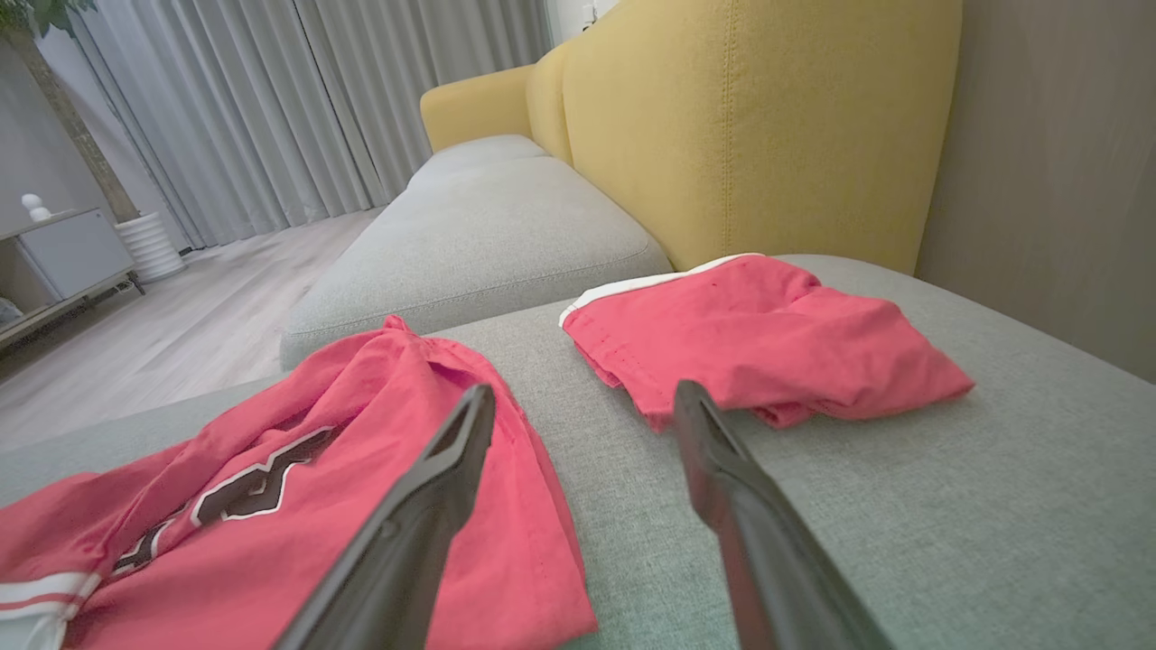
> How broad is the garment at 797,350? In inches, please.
Around 6.7in across.
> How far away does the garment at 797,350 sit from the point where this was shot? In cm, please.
Its depth is about 20.8cm.
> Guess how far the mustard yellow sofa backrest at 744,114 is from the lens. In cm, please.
Maybe 46.9cm.
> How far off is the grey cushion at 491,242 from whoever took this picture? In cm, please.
Somewhere near 64.3cm.
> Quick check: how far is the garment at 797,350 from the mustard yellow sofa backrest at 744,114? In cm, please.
It comes to 37.4cm.
